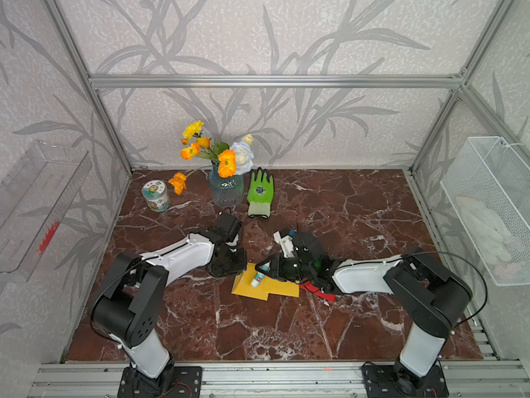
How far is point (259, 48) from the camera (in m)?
0.907
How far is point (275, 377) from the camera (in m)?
0.784
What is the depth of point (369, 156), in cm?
123.9
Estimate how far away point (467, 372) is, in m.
0.778
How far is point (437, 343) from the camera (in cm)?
53.3
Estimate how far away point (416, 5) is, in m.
0.821
